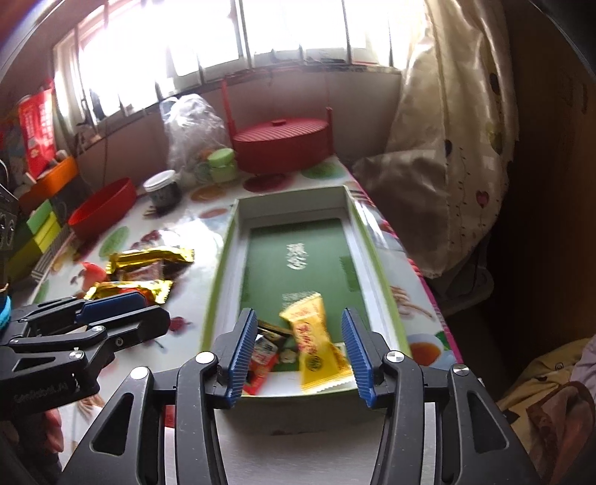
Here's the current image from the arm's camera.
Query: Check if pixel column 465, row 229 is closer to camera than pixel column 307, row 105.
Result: Yes
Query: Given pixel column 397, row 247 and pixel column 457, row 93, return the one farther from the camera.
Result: Pixel column 457, row 93
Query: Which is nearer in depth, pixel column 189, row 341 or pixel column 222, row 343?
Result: Pixel column 222, row 343
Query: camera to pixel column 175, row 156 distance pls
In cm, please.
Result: 41.9 centimeters
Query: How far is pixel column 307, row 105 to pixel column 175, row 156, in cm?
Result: 37.5 centimeters
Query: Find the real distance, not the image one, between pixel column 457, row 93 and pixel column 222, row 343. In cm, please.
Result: 62.9 centimeters
